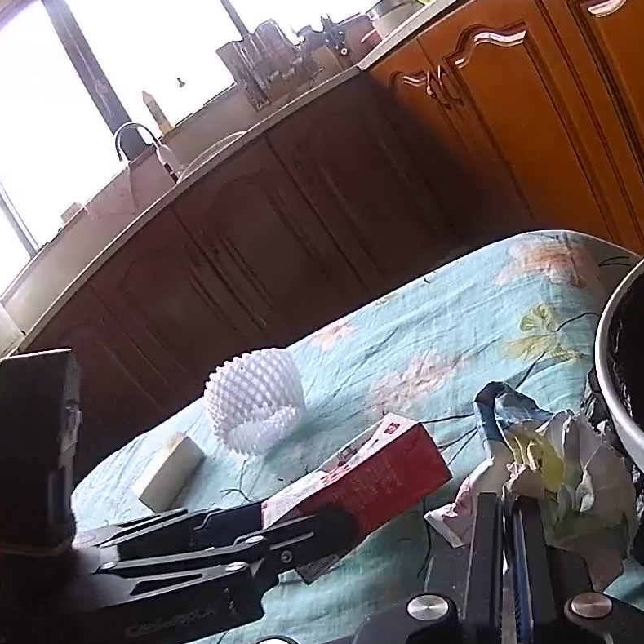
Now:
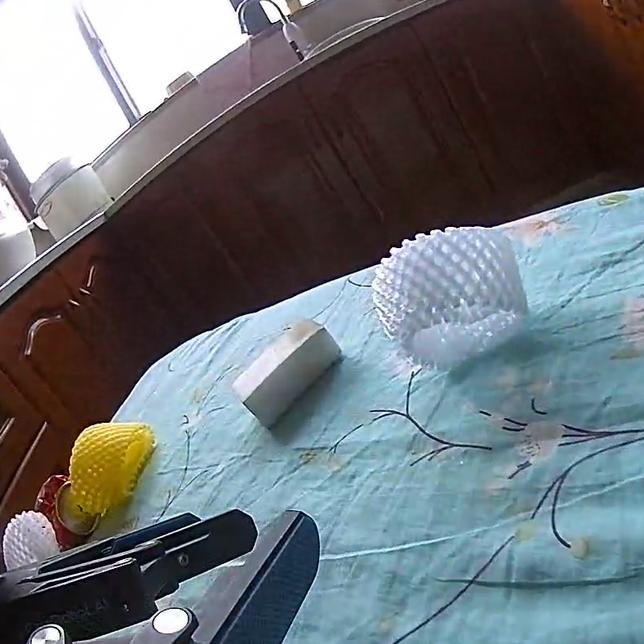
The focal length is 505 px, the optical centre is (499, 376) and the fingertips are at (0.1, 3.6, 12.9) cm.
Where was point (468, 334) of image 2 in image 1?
[270, 427]
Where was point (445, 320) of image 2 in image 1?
[246, 420]
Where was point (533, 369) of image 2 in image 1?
[310, 445]
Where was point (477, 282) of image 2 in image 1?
[264, 390]
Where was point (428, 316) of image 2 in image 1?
[235, 419]
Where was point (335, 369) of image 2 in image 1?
[200, 466]
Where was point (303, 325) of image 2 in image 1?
[174, 436]
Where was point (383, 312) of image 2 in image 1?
[211, 420]
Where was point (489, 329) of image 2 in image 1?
[281, 421]
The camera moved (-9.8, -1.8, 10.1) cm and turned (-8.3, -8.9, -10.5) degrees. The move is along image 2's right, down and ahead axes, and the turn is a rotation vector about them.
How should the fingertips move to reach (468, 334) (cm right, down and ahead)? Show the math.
Match in image 1: (270, 427)
Lens distortion: too large to triangulate
Depth by eye ≈ 25.6 cm
Right of the camera = (x - centre x) × depth / focal length = (468 - 499) × 25.6 / 505 = -1.6 cm
Down from the camera = (y - centre y) × depth / focal length = (334 - 376) × 25.6 / 505 = -2.1 cm
From the fingertips = (right, down, depth) - fingertips = (-1.6, -2.1, 25.6) - (0.1, 3.6, 12.9) = (-1.7, -5.7, 12.7) cm
Would closing now pinch that exact spot? no
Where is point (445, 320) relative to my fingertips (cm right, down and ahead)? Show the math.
Match in image 1: (246, 420)
Lens distortion: too large to triangulate
Depth by eye ≈ 24.4 cm
Right of the camera = (x - centre x) × depth / focal length = (445 - 499) × 24.4 / 505 = -2.6 cm
Down from the camera = (y - centre y) × depth / focal length = (320 - 376) × 24.4 / 505 = -2.7 cm
From the fingertips = (right, down, depth) - fingertips = (-2.6, -2.7, 24.4) - (0.1, 3.6, 12.9) = (-2.7, -6.3, 11.5) cm
Would closing now pinch that exact spot? no
